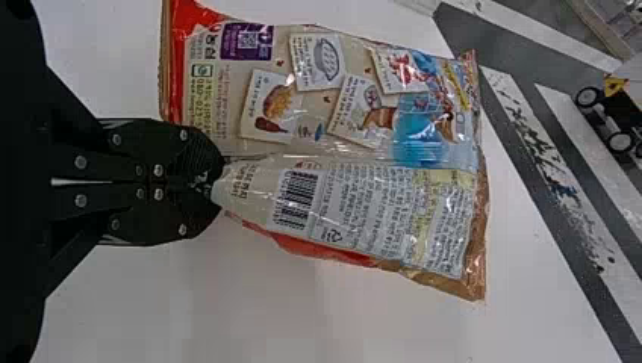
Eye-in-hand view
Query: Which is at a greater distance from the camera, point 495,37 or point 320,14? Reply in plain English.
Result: Point 495,37 is further away.
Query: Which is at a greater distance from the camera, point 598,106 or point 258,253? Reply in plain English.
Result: Point 598,106 is further away.
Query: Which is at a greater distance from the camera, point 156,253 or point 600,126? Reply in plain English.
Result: Point 600,126 is further away.
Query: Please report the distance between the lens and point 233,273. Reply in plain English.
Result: It's 228 millimeters away.
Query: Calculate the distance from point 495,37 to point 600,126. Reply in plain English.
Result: About 1295 millimeters apart.
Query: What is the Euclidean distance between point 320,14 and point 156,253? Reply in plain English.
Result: It comes to 386 millimeters.
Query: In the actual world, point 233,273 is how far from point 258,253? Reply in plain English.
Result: Approximately 23 millimeters.
